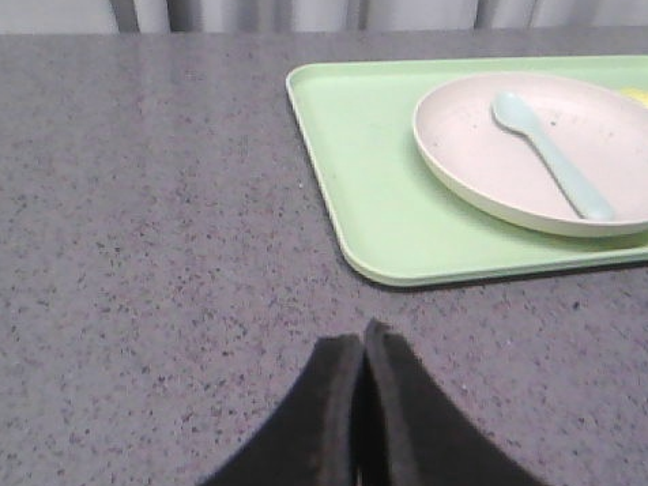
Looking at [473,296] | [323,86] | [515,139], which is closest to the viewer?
[473,296]

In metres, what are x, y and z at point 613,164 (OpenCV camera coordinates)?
(0.211, -0.057, 0.476)

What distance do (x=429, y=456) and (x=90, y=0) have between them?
608 mm

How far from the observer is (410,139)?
0.495 meters

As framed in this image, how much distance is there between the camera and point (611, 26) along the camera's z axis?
0.705 meters

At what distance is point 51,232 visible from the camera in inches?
15.61

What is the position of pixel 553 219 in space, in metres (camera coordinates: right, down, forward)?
(0.133, -0.013, 0.382)

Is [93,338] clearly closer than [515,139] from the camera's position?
Yes

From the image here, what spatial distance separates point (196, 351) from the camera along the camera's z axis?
332 mm

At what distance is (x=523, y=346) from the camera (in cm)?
34.4

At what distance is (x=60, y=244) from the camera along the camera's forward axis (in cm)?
39.0

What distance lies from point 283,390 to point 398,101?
0.302m

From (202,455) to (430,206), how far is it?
21.8cm

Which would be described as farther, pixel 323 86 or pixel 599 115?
pixel 323 86

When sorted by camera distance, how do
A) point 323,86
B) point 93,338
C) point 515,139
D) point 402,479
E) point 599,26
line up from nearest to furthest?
point 402,479 < point 93,338 < point 515,139 < point 323,86 < point 599,26

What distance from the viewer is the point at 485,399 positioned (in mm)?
316

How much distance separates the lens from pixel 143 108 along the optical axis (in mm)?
514

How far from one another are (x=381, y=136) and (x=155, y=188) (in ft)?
0.554

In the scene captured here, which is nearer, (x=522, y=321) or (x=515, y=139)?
(x=522, y=321)

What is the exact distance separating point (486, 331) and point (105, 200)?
0.244 meters

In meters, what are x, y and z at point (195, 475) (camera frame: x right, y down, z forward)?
(-0.052, 0.095, 0.281)

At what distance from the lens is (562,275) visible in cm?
38.7
